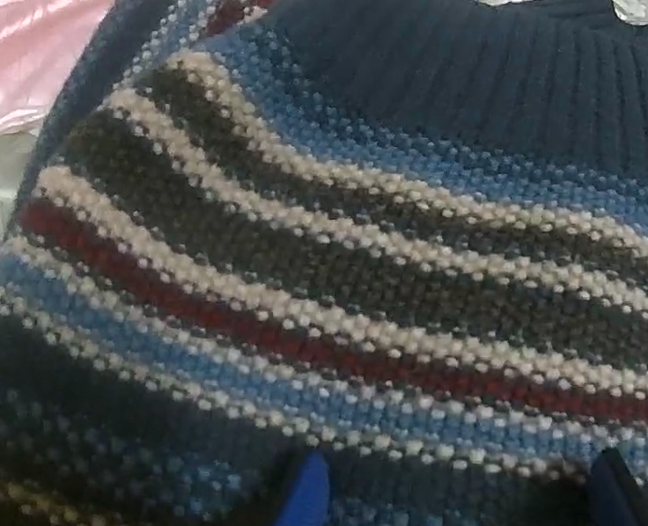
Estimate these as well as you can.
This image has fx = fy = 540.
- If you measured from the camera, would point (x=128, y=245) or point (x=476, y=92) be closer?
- Point (x=128, y=245)
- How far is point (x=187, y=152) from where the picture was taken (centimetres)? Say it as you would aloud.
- Thirteen centimetres
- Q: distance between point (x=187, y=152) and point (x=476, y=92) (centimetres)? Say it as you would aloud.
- Nine centimetres
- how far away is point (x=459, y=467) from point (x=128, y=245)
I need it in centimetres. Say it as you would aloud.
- Nine centimetres
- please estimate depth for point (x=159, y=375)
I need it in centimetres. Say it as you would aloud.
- Twelve centimetres
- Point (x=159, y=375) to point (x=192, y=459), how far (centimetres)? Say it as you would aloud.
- Two centimetres
